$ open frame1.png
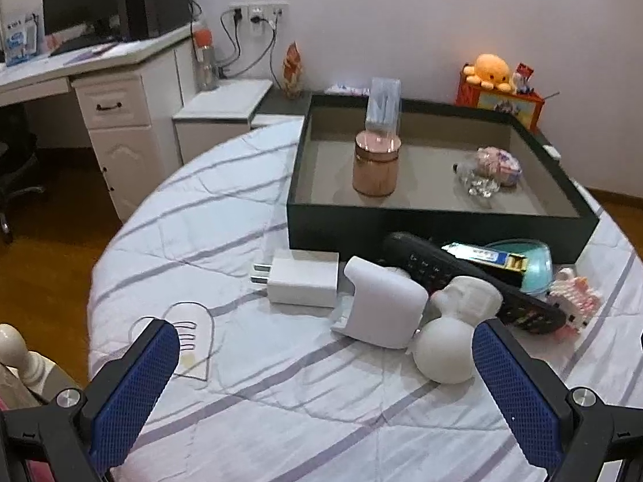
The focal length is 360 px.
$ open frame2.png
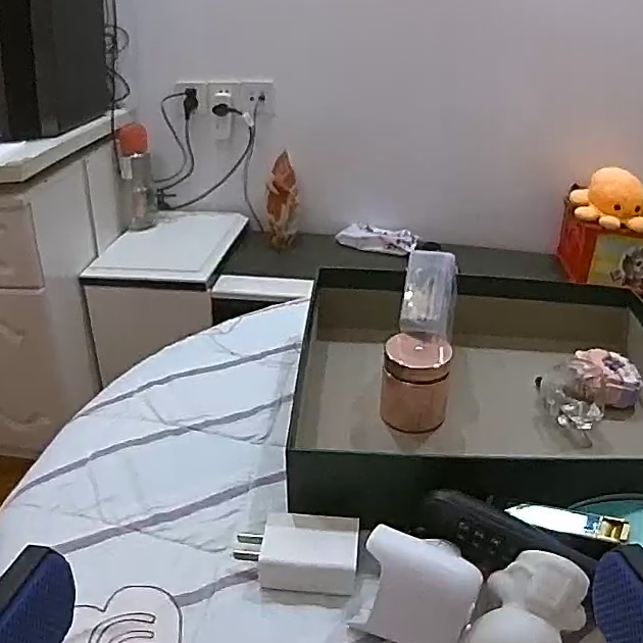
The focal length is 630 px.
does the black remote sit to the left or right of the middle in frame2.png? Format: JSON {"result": "right"}
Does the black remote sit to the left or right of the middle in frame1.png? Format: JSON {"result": "right"}
